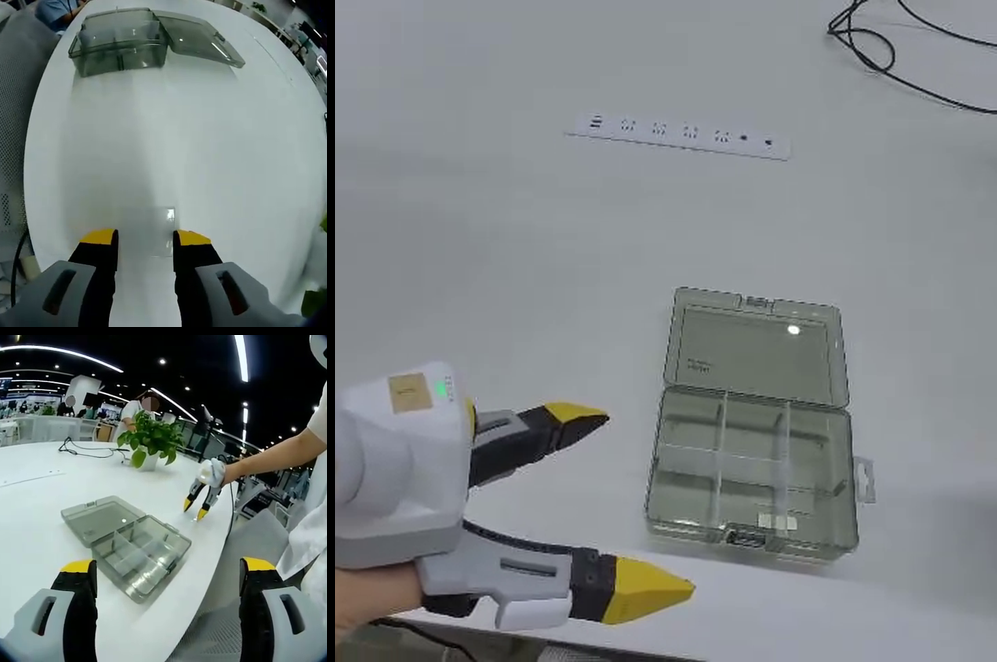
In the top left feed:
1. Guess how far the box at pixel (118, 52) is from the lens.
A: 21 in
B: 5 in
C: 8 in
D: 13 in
B
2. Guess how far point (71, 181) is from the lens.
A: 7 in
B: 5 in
B
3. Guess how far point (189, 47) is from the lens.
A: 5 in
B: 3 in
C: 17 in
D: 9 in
A
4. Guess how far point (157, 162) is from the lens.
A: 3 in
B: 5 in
B
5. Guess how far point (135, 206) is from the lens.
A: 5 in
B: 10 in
A
